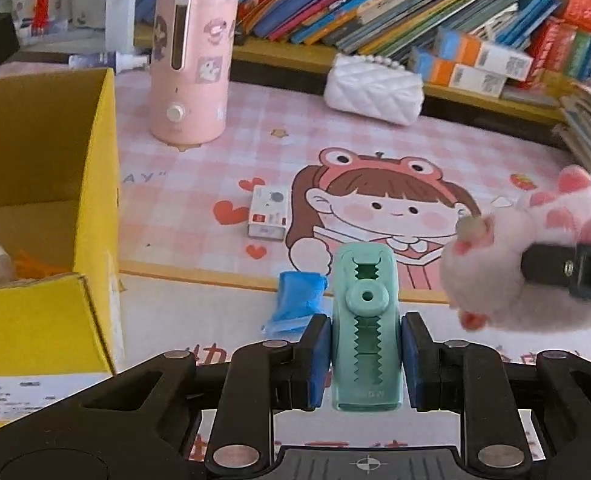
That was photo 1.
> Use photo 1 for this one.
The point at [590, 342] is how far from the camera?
Roughly 31.4 cm
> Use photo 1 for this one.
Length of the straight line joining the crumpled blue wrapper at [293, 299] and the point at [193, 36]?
Roughly 25.5 cm
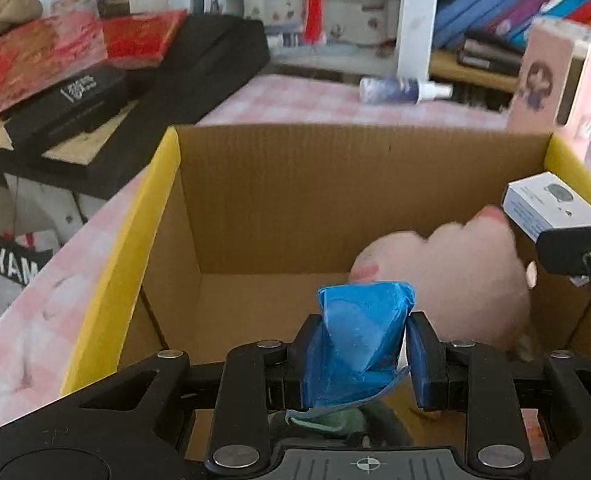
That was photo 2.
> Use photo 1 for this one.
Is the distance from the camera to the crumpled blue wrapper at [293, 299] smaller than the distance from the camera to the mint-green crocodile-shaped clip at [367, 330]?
No
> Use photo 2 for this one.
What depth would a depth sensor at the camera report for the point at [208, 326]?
Roughly 28.9 cm
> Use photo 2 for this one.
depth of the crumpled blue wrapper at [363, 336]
Roughly 12.8 cm
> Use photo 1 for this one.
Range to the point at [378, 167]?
Roughly 47.5 cm
